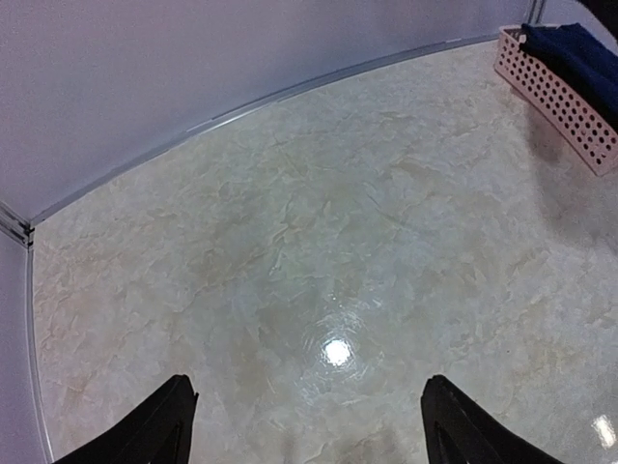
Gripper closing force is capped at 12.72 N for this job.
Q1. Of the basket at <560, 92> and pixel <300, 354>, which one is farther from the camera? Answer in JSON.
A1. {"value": "basket at <560, 92>"}

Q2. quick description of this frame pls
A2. Two black gripper fingers over a shiny, pale marbled surface with light walls around it and a pink perforated basket holding dark blue cloth at the top right.

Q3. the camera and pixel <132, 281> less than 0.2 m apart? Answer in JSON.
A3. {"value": false}

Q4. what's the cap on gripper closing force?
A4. 12.72 N

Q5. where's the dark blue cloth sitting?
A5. in the pink basket

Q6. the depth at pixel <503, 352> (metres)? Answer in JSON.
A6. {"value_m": 0.268}

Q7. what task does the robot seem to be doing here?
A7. It's not clear, but it may be handling the dark cloth and the basket.

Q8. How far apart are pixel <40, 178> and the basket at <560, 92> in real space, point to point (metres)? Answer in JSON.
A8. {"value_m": 0.823}

